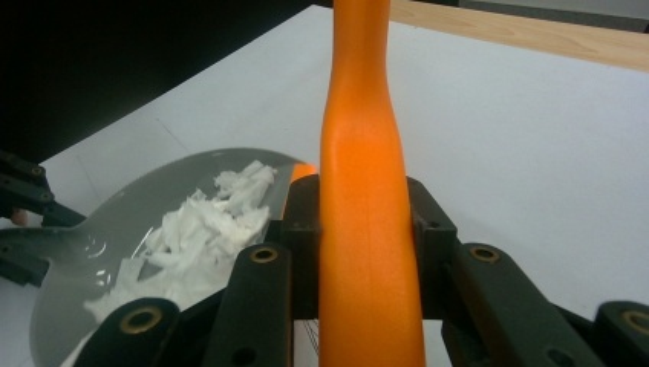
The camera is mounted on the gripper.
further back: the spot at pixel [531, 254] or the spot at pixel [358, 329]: The spot at pixel [531, 254]
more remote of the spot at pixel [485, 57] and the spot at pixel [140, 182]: The spot at pixel [485, 57]
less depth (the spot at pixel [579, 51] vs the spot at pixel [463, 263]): The spot at pixel [463, 263]
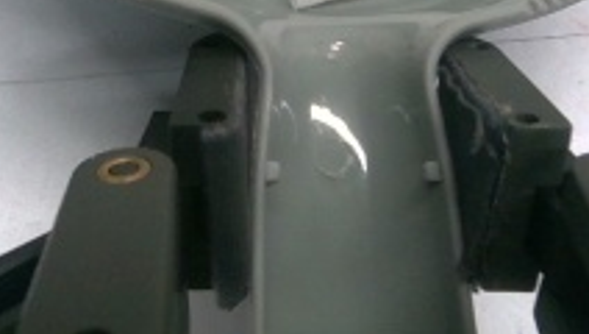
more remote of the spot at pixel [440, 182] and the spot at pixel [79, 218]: The spot at pixel [440, 182]
